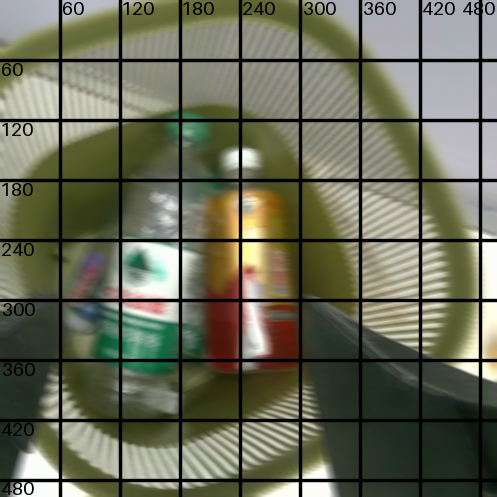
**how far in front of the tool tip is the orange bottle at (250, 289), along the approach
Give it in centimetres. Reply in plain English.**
Around 10.9 cm forward.

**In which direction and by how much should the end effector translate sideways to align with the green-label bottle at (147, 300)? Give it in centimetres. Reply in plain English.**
My estimate is 3.0 cm left.

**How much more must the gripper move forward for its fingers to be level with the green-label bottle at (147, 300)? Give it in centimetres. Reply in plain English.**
10.5 cm or so.

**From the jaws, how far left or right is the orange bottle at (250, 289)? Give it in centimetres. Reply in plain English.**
I'd say 4.6 cm right.

